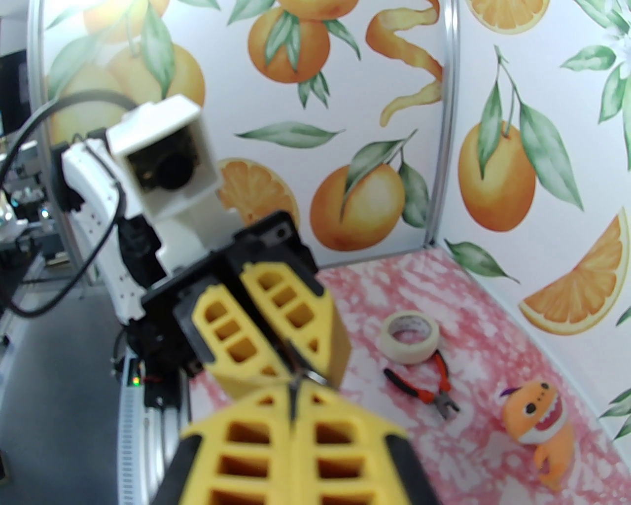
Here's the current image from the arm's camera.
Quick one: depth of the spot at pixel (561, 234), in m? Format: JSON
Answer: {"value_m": 0.493}
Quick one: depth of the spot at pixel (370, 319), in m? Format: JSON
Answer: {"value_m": 0.664}
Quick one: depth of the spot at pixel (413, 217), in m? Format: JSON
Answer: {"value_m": 0.932}
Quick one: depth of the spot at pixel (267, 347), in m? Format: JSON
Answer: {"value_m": 0.117}
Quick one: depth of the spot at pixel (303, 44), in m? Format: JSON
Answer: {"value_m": 0.626}
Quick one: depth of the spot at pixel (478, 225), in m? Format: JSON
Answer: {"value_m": 0.762}
